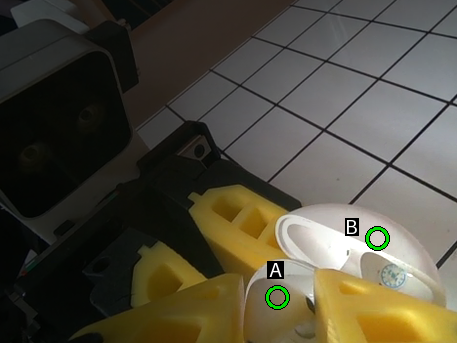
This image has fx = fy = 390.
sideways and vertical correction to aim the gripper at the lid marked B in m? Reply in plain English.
0.025 m to the right and 0.010 m up to line up with the lid marked B.
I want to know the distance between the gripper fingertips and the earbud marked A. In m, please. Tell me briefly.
About 0.003 m.
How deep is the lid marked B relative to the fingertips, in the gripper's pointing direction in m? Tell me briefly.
Looks like 0.008 m.
